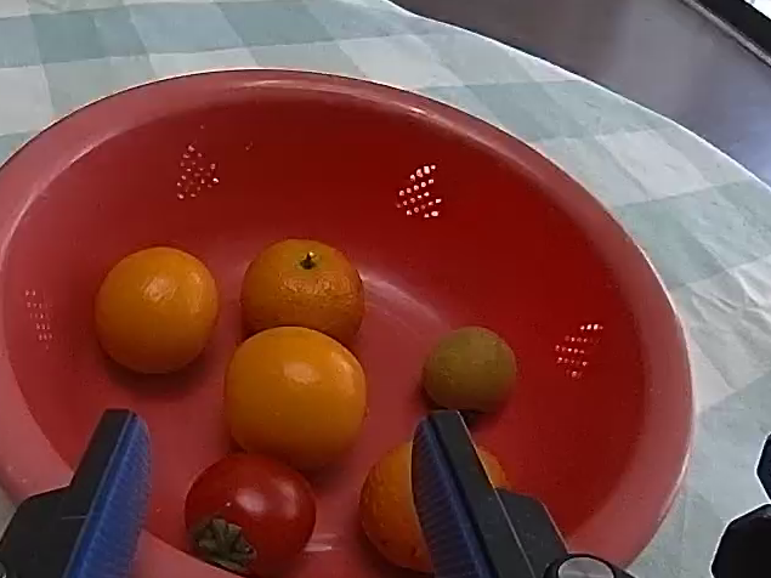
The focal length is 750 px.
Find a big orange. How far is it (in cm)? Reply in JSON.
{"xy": [294, 396], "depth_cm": 18.7}
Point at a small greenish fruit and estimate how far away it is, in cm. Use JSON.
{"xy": [470, 369], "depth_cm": 21.2}
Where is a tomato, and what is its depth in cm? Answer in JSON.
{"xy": [251, 515], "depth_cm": 16.5}
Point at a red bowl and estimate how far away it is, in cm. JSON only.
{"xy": [12, 363], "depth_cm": 15.6}
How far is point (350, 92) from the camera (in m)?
0.254
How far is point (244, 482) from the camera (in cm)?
17.0
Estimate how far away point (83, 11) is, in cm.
38.8
